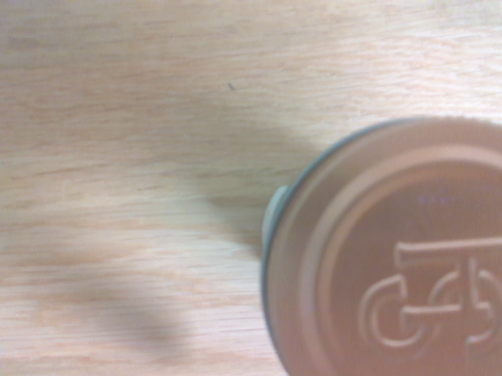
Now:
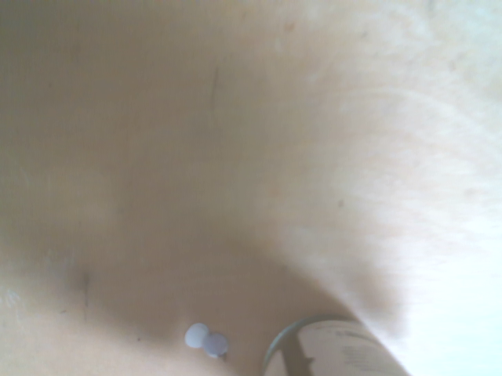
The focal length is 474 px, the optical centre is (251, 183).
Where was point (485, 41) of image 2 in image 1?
out of view
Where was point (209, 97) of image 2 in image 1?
out of view
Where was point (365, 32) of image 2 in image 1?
out of view
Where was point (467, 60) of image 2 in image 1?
out of view
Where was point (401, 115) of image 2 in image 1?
out of view
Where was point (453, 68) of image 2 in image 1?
out of view
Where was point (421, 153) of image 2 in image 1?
out of view
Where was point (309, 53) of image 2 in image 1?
out of view
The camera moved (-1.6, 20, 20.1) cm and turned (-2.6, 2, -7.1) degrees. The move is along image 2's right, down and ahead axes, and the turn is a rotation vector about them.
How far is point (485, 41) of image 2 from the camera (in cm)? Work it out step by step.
In image 1: out of view, so can't triangulate
Depth ~ 16.3 cm
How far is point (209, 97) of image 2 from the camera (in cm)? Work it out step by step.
In image 1: out of view, so can't triangulate
Depth ~ 16.6 cm
